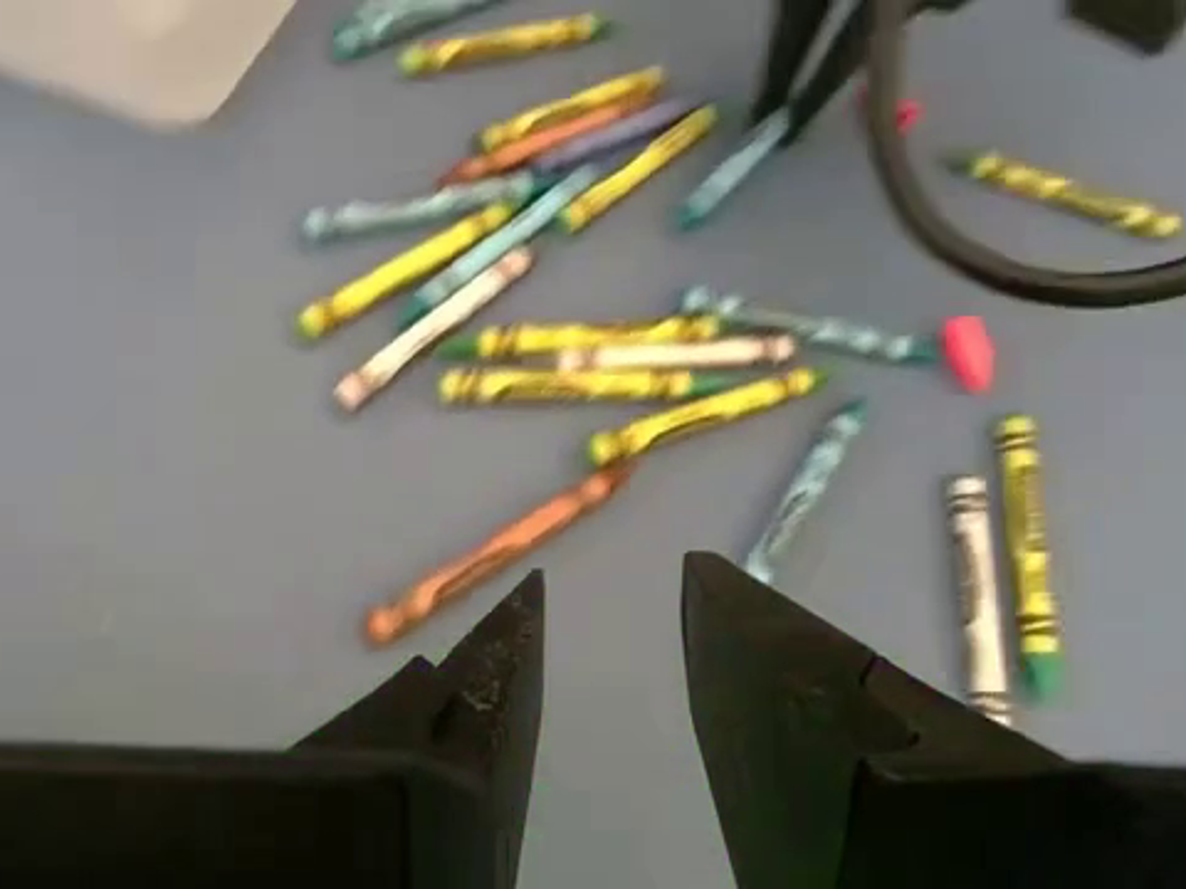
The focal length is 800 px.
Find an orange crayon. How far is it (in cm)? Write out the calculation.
Pixel: (490, 556)
Edges: (365, 635), (631, 470)
Size in the image = sqrt((631 - 365)^2 + (635 - 470)^2) = 313 px
Actual size: about 9.1 cm
Depth = focal length * actual size / size in the image = 800 * 9.1 / 313 = 23.3 cm
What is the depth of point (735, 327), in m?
0.271
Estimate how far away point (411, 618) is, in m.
0.215
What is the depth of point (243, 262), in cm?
26.2
